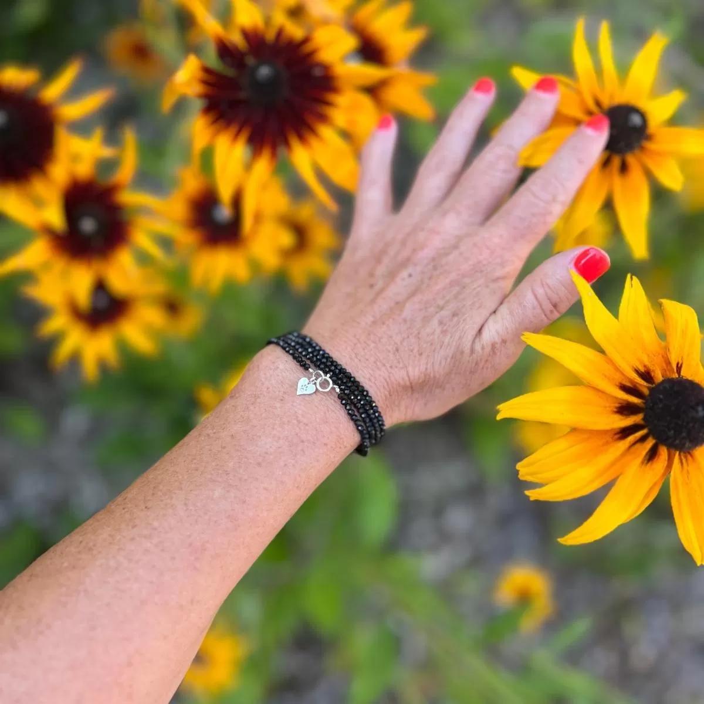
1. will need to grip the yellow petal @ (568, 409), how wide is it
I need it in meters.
About 0.014 meters
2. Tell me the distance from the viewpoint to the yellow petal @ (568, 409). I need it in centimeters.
About 36.4 centimeters
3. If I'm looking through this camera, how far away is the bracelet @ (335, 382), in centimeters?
About 41.2 centimeters
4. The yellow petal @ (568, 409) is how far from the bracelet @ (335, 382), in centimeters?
About 9.8 centimeters
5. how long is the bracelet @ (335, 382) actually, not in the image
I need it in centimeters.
About 5.8 centimeters
